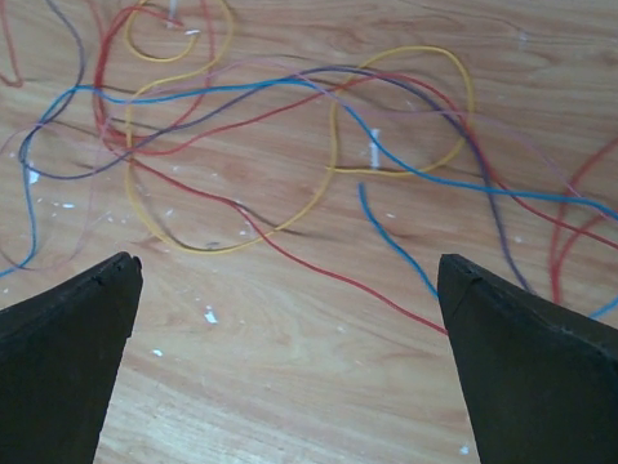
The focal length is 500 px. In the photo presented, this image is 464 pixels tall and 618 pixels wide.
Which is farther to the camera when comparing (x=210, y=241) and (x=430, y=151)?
(x=210, y=241)

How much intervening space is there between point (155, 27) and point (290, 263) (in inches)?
7.80

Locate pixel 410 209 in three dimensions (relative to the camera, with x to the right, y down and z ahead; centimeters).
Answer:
(5.8, -1.3, 29.0)

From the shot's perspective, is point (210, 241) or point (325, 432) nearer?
point (325, 432)

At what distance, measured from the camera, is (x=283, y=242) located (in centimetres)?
30.8

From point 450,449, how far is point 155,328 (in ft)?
0.619

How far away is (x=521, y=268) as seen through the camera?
0.272m

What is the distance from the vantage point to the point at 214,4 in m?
0.337

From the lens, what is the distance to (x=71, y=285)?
0.114 metres

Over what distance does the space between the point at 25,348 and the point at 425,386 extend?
0.760ft

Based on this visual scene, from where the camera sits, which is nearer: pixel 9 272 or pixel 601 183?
pixel 601 183

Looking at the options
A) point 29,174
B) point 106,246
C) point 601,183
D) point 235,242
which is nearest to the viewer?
point 601,183

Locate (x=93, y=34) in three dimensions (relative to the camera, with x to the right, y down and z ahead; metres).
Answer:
(-0.162, -0.149, 0.362)

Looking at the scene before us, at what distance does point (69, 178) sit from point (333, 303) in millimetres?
212

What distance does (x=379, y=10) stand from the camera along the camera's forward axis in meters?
0.306

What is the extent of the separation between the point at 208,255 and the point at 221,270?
13 mm

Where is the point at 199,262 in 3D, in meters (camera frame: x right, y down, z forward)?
(-0.070, 0.019, 0.321)

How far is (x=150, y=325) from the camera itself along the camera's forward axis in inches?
12.82

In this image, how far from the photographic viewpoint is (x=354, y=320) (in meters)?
0.293

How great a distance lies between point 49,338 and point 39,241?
0.975 ft

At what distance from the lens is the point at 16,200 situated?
365mm

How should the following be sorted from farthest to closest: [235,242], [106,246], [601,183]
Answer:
[106,246] → [235,242] → [601,183]

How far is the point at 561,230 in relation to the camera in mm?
269
